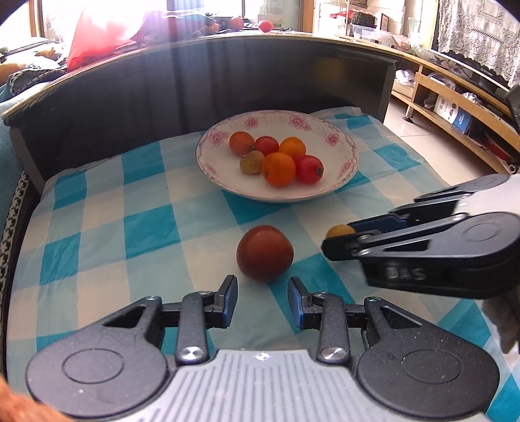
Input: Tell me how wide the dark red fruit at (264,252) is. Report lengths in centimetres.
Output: about 4.1 cm
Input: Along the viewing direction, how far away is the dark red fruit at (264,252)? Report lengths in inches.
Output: about 6.7 in
